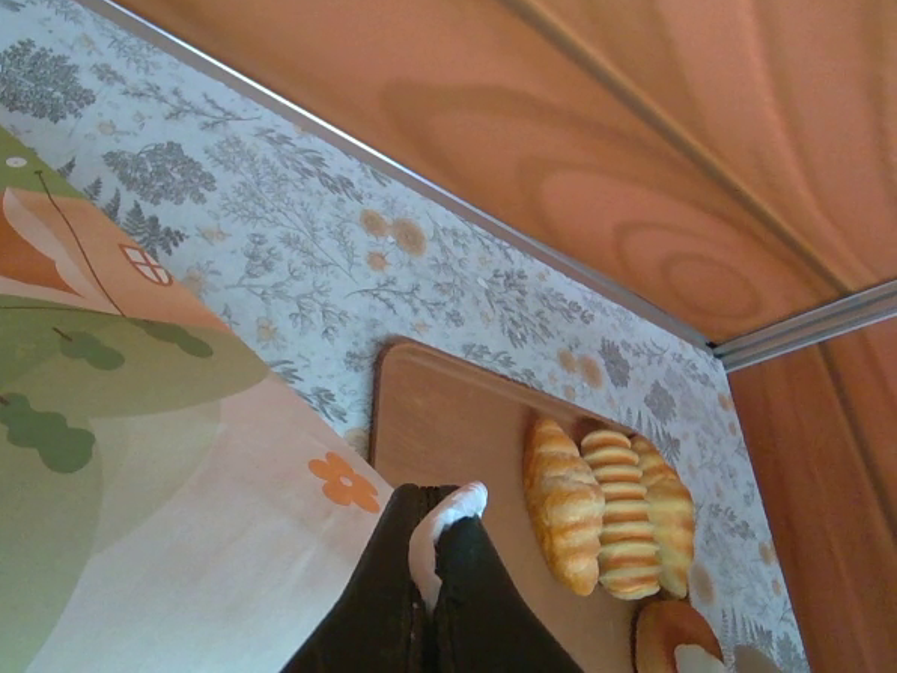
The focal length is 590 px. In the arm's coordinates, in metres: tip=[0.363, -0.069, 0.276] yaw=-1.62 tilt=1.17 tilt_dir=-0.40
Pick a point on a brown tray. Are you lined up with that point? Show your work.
Brown tray: pixel (450, 425)
Where the gripper would land if lowered vertically: (59, 626)
Error right in the picture ≈ 0.239 m
Error up in the picture ≈ 0.160 m
Picture right, in the arm's axes = (cos(yaw), sin(yaw)) = (cos(-1.62), sin(-1.62)) = (-0.049, -0.999)
Picture up, in the arm's axes = (-sin(yaw), cos(yaw)) = (0.999, -0.049)
Move = error right · picture right + error up · picture up = 0.239 · (-0.049, -0.999) + 0.160 · (0.999, -0.049) = (0.148, -0.247) m
New position = tip + move = (0.363, -0.069) + (0.148, -0.247) = (0.511, -0.316) m
Length of the move = √(0.148² + (-0.247)²) = 0.288 m
Lined up (within 0.02 m)? 0.288 ≥ 0.02, so no
